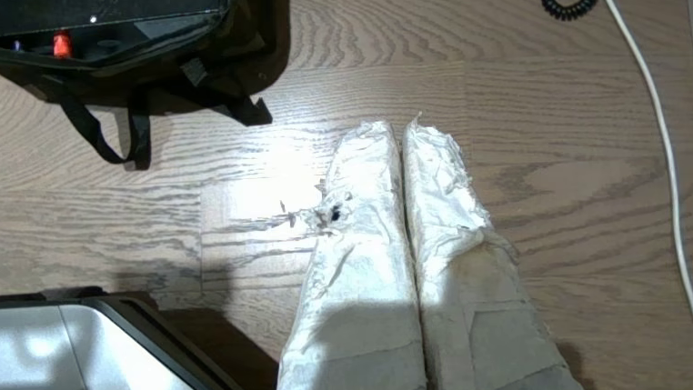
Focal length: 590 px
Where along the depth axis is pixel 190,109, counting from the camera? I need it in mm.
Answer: 731mm or so.
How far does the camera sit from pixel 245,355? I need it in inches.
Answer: Close to 27.3in.
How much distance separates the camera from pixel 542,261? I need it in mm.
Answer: I'd estimate 687mm.
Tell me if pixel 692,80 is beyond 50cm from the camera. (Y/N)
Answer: Y
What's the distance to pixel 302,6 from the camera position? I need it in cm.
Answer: 73.8cm.
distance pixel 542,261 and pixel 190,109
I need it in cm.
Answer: I'd say 46.5cm.
